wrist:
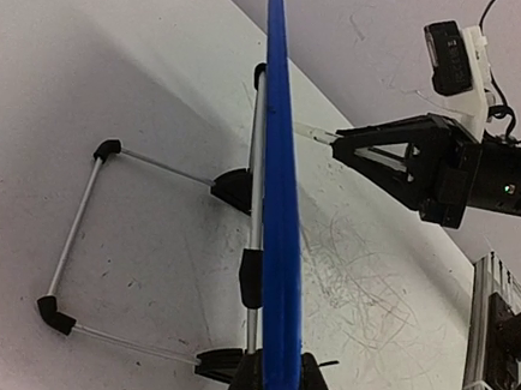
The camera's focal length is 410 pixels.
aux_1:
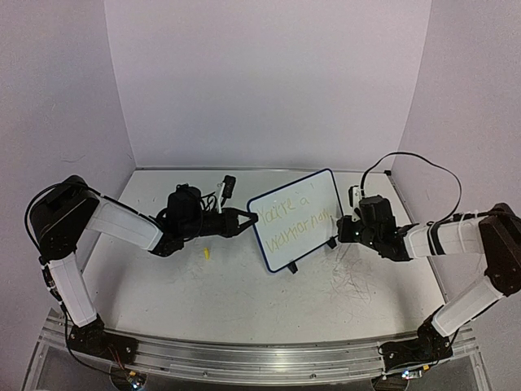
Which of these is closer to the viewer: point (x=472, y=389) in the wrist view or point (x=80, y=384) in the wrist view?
Point (x=80, y=384) in the wrist view

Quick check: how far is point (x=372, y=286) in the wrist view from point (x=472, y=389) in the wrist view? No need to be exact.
19 centimeters

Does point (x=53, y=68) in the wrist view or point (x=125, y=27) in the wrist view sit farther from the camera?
Point (x=125, y=27) in the wrist view

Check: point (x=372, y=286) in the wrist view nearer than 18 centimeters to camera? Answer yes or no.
No

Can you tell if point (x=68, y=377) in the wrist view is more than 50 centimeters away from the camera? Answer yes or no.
No

